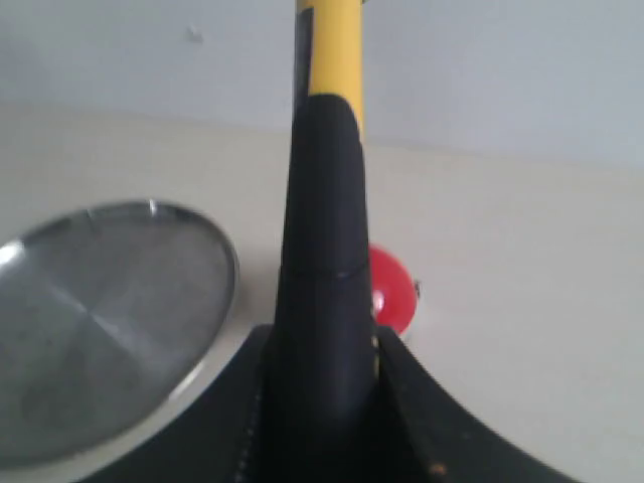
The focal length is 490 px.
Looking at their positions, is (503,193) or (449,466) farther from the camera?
(503,193)

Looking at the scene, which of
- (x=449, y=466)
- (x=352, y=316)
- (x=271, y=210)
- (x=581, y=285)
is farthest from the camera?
(x=271, y=210)

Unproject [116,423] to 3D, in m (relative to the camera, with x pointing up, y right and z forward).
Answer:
(-0.138, -0.139, 0.343)

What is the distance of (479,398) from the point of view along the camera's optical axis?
327 mm

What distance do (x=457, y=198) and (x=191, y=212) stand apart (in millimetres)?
253

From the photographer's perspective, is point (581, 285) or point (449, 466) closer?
point (449, 466)

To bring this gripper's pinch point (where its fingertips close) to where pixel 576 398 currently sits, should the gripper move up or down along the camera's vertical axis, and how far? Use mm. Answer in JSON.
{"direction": "down", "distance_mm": 79}

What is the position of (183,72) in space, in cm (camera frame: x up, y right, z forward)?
(17.1, -15.8, 57.6)

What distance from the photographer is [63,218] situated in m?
0.49

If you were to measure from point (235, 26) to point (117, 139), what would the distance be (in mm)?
226

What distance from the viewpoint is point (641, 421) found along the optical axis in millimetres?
302

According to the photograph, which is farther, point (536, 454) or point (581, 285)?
point (581, 285)

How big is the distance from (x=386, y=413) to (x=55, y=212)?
53.4cm

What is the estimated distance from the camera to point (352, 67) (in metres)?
0.12

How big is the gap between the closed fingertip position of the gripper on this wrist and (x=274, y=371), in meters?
0.03

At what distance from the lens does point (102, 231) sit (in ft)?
1.61

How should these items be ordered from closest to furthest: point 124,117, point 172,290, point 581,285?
point 581,285 → point 172,290 → point 124,117

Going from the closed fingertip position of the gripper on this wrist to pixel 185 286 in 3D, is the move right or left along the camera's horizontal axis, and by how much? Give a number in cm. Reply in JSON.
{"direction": "left", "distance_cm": 11.8}

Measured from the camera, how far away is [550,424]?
30.9 centimetres

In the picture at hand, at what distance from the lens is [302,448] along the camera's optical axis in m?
0.08

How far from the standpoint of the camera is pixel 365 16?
43.9cm

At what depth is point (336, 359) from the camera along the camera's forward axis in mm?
84

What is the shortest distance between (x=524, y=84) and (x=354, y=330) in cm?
40.8

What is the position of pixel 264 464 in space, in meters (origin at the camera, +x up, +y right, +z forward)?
(-0.043, -0.010, 0.089)

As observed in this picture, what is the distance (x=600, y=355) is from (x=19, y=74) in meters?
0.75

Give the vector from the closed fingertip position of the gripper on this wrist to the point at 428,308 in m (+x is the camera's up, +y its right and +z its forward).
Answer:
(-0.034, 0.082, 0.264)

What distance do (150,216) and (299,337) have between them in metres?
0.44
